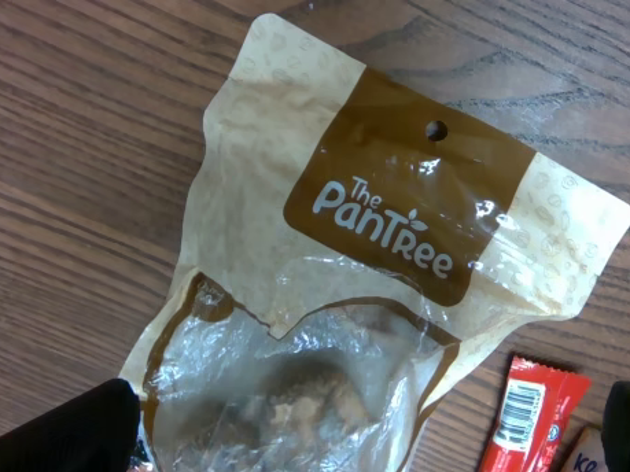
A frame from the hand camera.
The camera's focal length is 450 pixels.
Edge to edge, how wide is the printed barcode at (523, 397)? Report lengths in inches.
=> I'd estimate 0.6 in.
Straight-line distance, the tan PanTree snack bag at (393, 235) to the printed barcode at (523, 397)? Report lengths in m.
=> My estimate is 0.096 m.
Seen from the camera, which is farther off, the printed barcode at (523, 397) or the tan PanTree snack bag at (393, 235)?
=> That's the printed barcode.
